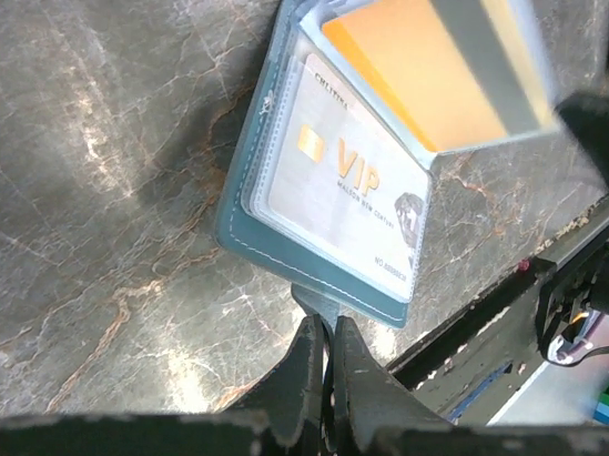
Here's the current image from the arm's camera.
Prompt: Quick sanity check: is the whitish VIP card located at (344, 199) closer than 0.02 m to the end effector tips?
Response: no

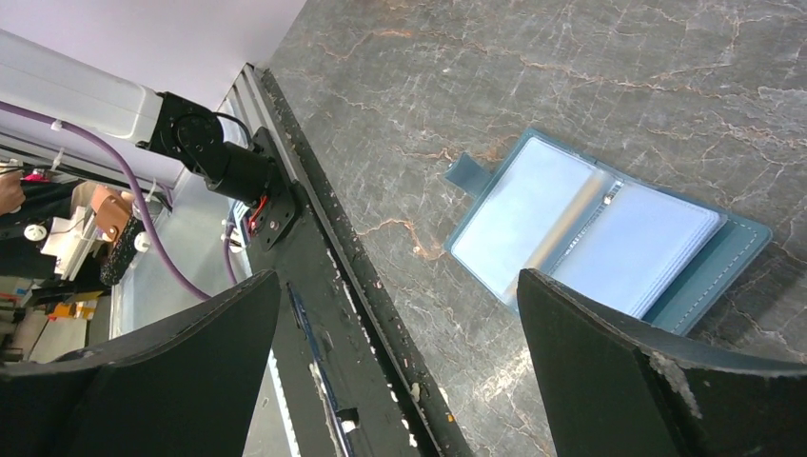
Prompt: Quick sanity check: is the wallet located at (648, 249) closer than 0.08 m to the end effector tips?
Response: no

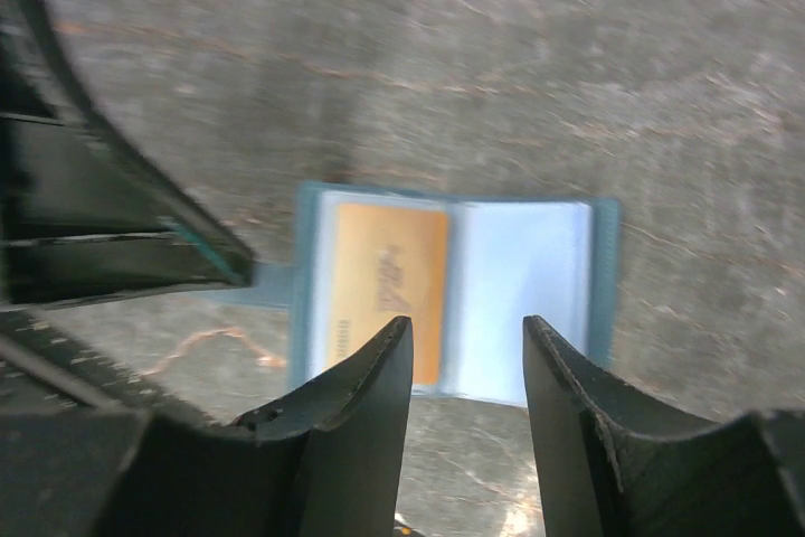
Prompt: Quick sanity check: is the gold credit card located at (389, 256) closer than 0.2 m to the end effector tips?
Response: yes

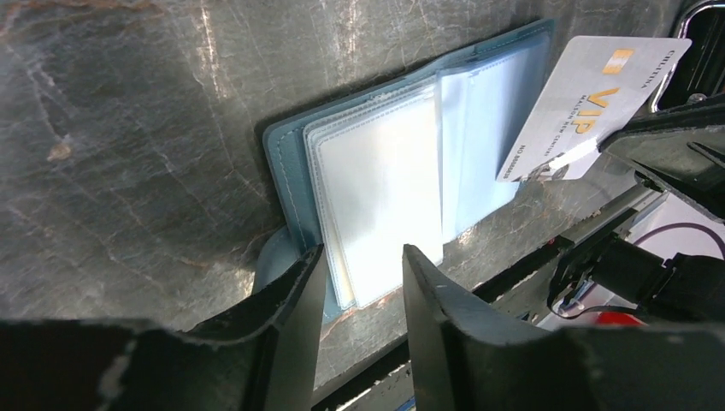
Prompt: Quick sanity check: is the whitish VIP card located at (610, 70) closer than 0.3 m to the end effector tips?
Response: yes

